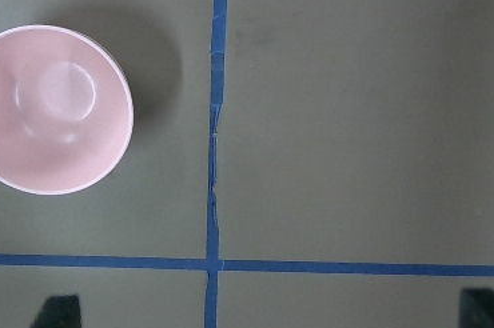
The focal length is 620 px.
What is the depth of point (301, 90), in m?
0.463
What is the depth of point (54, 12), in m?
0.453
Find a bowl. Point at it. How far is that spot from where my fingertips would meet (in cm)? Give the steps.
Where the fingertips would meet: pixel (266, 306), depth: about 16.0 cm
Bowl: pixel (44, 98), depth: about 46.3 cm
Forward = object depth - fingertip depth = 46.3 - 16.0 = 30.3 cm
Right of the fingertips: about -14.2 cm
Down from the fingertips: about -4.7 cm
Distance = sqrt(forward^2 + right^2 + down^2) = sqrt(30.3^2 + (-14.2)^2 + (-4.7)^2) = 33.8 cm
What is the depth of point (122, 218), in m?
0.491
